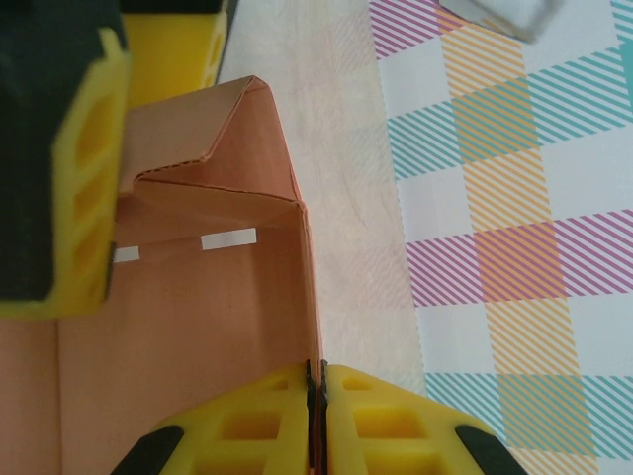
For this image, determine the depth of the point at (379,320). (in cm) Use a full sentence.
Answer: Measured from the camera, the point at (379,320) is 39.3 centimeters away.
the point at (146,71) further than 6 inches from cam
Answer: Nope.
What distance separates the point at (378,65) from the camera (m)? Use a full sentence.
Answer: The point at (378,65) sits 0.512 meters from the camera.
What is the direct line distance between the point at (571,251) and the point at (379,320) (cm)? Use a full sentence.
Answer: The distance of the point at (571,251) from the point at (379,320) is about 23.8 centimeters.
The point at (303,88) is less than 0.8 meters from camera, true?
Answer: Yep.
